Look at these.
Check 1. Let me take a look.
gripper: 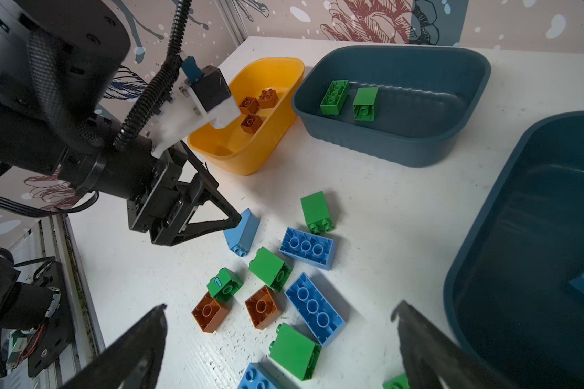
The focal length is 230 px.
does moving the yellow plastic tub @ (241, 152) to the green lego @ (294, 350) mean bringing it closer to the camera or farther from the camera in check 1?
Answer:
closer
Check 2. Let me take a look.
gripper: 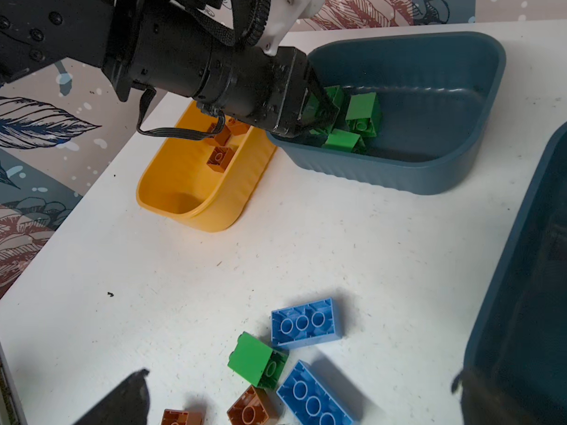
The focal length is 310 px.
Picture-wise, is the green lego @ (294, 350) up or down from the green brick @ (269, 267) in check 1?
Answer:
down
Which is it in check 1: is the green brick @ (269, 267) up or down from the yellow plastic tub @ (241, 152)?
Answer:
down
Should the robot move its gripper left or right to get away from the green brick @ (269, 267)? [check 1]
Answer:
right
